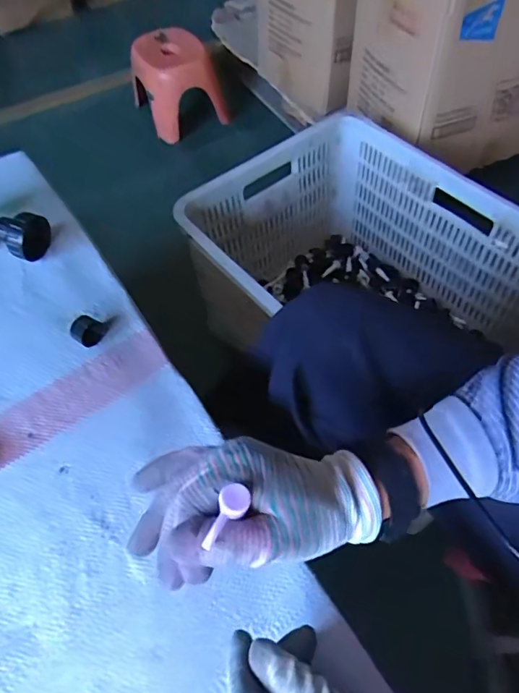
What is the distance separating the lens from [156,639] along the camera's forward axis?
1.227ft

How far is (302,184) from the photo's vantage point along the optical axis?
1024mm

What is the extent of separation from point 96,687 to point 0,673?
7.8cm

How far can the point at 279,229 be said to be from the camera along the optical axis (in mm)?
1069

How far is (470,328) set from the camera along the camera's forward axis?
982 mm

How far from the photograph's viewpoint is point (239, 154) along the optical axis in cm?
168.4

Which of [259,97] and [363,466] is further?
[259,97]

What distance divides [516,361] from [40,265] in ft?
1.803

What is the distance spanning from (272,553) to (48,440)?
0.996 ft

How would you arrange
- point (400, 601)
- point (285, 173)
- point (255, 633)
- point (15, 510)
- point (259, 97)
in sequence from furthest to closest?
point (259, 97)
point (285, 173)
point (400, 601)
point (15, 510)
point (255, 633)

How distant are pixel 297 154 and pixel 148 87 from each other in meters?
0.831

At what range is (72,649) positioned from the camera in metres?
0.374

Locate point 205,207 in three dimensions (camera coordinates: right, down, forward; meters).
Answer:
(-0.097, -0.249, 0.868)

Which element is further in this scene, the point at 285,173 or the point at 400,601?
the point at 285,173

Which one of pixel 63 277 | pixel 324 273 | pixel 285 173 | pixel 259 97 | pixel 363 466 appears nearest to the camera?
pixel 363 466

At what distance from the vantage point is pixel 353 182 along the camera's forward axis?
108.9cm

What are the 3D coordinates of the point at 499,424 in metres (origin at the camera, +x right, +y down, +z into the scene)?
(0.156, 0.050, 0.313)

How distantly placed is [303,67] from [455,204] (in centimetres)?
74.9

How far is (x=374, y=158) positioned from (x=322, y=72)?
18.21 inches

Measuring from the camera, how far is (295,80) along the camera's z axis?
1.399 m

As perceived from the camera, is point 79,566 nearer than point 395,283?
Yes

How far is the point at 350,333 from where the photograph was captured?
0.431 m

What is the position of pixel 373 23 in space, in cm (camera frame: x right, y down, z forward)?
(24.0, -67.9, 101.4)
